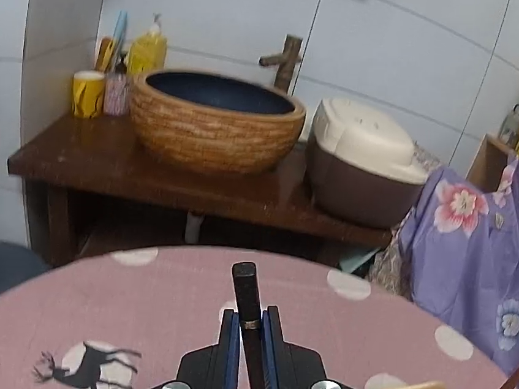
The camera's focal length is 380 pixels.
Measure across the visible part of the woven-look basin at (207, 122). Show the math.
Real span ≈ 33.5 cm
Edge pixels: (131, 105), (294, 143)
Span in pixels = √((294 − 131)² + (143 − 105)²) = 167 px
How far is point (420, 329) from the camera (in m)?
0.498
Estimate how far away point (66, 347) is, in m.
0.342
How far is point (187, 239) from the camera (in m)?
0.977
